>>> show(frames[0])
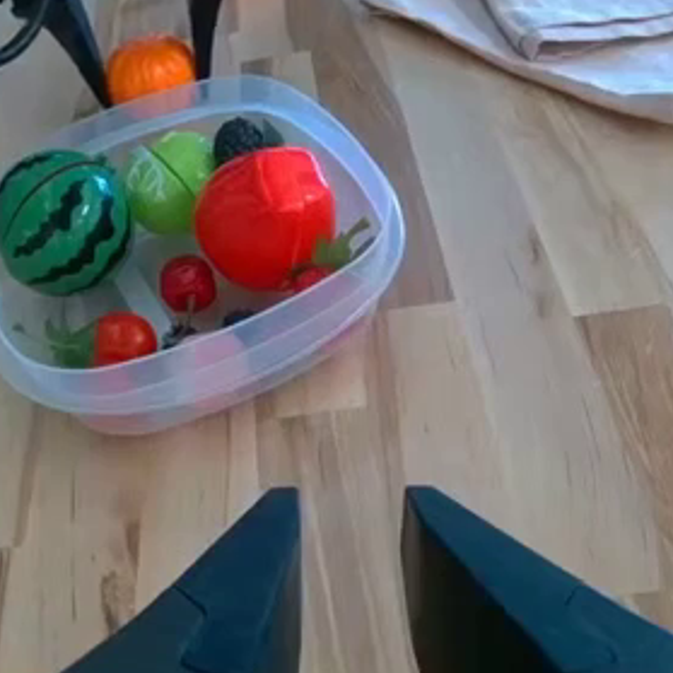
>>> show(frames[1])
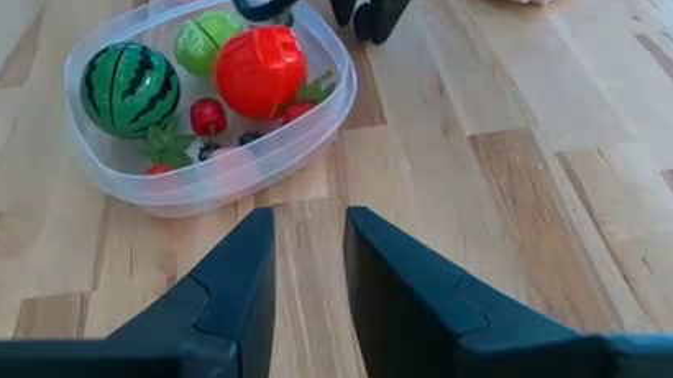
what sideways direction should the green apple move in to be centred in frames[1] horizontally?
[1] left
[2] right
2

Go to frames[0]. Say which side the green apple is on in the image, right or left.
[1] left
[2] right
1

